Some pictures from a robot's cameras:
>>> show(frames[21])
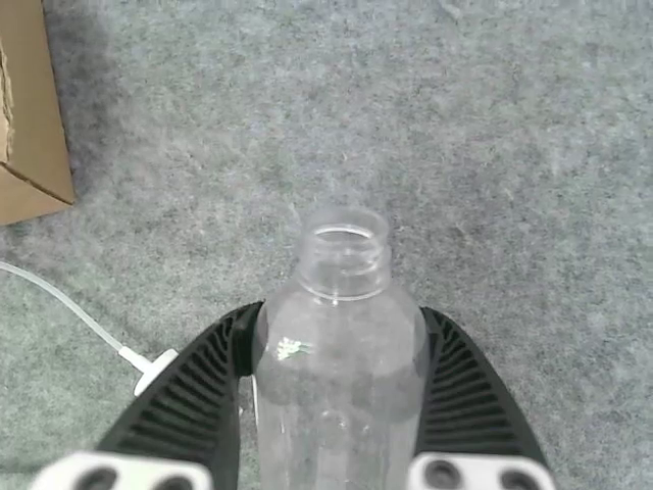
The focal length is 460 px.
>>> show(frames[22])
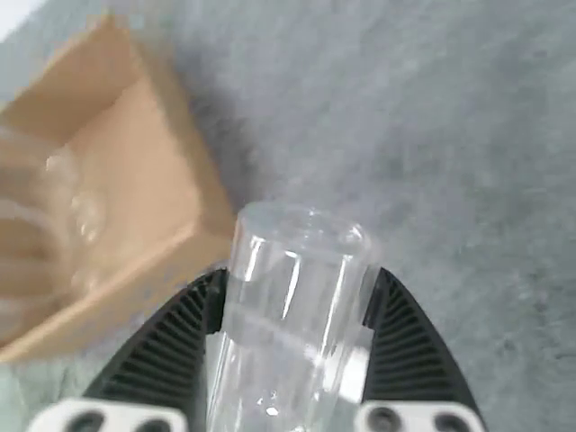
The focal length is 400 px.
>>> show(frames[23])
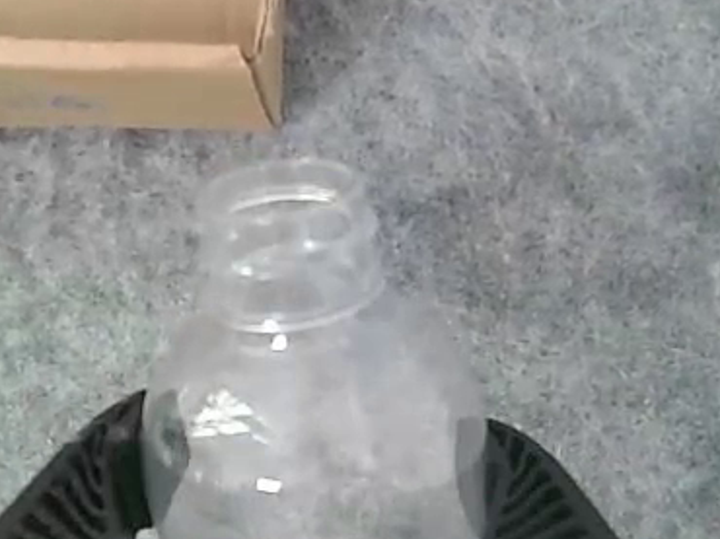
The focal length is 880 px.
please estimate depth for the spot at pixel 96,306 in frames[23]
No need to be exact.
0.20 metres

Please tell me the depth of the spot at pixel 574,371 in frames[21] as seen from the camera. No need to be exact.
0.21 metres

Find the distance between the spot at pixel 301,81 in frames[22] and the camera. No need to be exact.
0.25 metres

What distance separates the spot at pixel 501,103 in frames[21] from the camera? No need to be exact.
0.23 metres

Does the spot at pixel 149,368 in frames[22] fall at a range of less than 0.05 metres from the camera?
No

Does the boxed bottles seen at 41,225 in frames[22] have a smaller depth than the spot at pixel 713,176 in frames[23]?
No

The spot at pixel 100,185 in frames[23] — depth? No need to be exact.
0.20 metres

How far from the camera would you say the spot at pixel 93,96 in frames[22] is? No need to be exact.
0.29 metres

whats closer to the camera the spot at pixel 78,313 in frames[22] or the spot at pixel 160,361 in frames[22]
The spot at pixel 160,361 in frames[22]

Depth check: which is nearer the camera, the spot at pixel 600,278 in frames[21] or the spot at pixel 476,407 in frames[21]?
The spot at pixel 476,407 in frames[21]

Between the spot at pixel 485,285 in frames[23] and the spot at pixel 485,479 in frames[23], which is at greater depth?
The spot at pixel 485,285 in frames[23]

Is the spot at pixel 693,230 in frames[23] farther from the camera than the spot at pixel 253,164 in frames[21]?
No

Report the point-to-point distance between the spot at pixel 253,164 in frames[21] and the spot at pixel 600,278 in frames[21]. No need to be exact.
0.17 metres

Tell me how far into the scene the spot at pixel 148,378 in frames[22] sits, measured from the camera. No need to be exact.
0.09 metres

